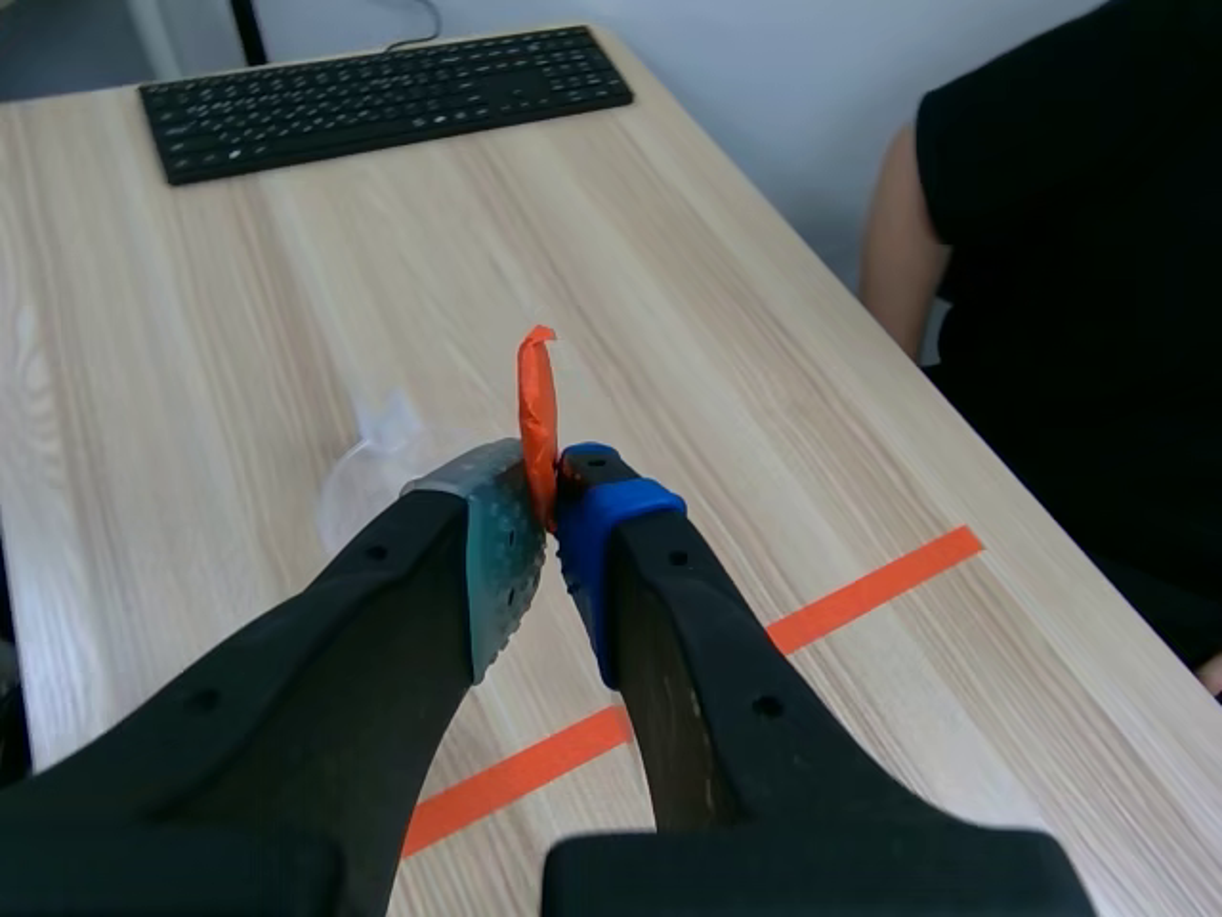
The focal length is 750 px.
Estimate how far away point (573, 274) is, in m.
0.579
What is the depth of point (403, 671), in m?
0.087
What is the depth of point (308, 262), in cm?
55.1
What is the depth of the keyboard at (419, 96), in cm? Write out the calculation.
Actual size ≈ 40.2 cm
Opposite edges: (153, 136), (612, 68)
Size in the image = √((612 - 153)² + (136 - 68)²) = 464 px
Distance from the camera = focal length × actual size / size in the image = 750 × 40.2 / 464 = 65.0 cm
